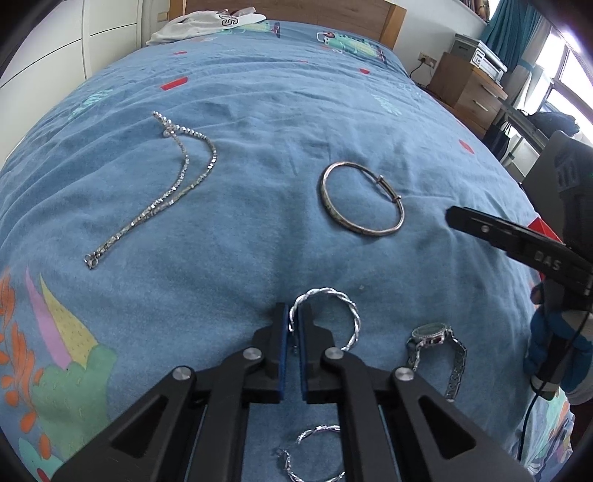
In this image, the depth of point x=147, y=117 is roughly 0.17 m.
distance from point x=314, y=395 to point x=161, y=88 is roughly 0.35 m
In this image, the depth of point x=175, y=294 is roughly 0.10 m.
